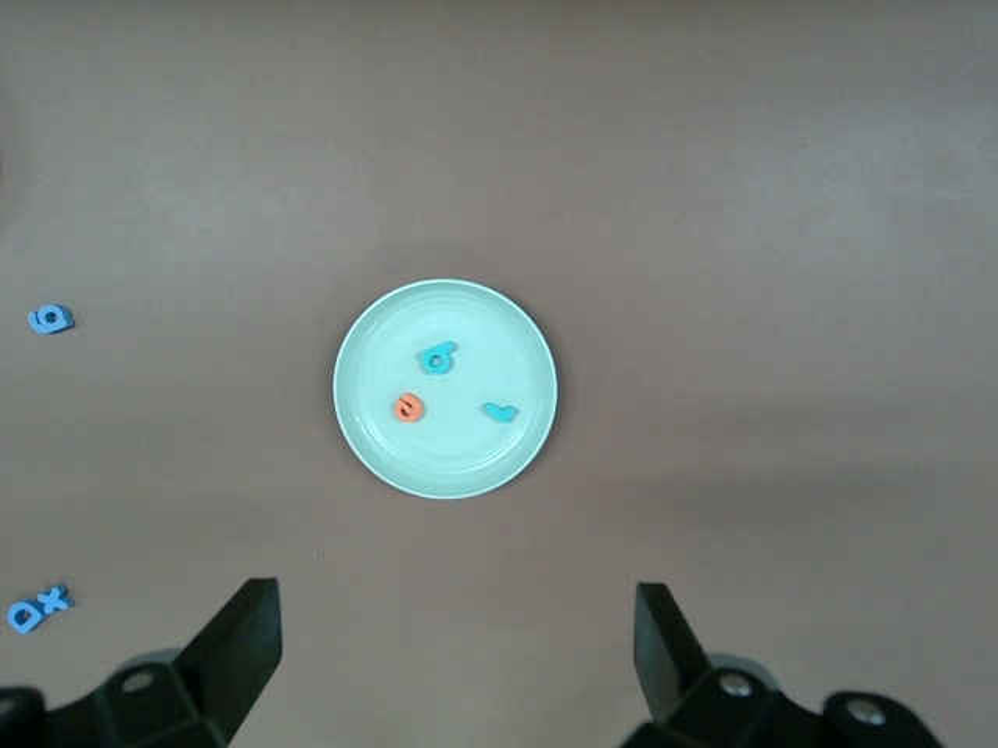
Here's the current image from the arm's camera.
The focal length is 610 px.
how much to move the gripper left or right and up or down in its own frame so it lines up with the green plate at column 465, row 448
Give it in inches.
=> Shift 0.8 in left and 2.1 in down.
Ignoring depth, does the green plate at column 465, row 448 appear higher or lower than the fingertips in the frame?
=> In the frame, the green plate at column 465, row 448 appears higher than the fingertips.
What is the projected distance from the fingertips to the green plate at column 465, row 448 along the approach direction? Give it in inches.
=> About 15.6 in, forward only.
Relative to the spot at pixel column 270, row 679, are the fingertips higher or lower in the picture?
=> In the picture, the fingertips appear higher than the spot at pixel column 270, row 679.
